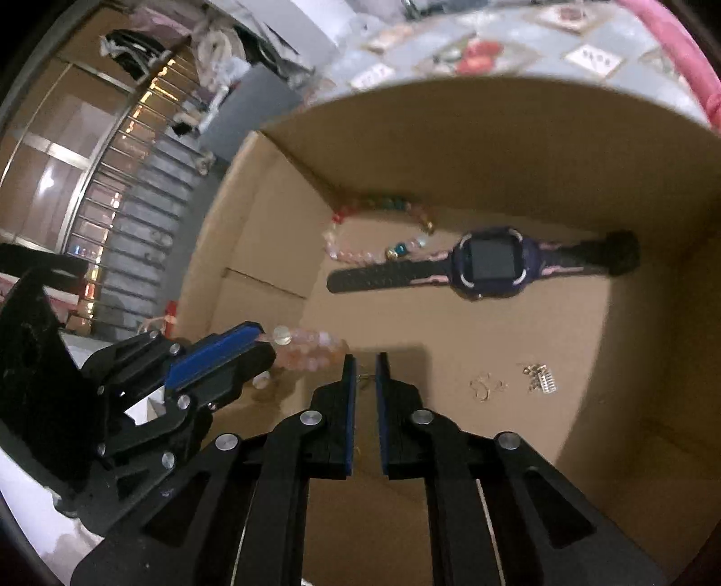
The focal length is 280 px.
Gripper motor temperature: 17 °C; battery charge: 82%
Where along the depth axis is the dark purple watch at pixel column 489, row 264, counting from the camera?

143 millimeters

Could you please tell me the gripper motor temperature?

17 °C

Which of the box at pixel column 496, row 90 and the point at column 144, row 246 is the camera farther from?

The point at column 144, row 246

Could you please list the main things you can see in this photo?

Cardboard box, watch, beaded bracelets, small metallic jewellery, robot grippers, patterned fabric, metal railings

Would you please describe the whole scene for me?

Black gripper jaws reach into an open cardboard box that holds a dark watch, a beaded bracelet and some small metallic pieces. Another gripper on the left holds a pinkish beaded item. Behind the box there are a patterned fabric and some metal bars with assorted items near them.

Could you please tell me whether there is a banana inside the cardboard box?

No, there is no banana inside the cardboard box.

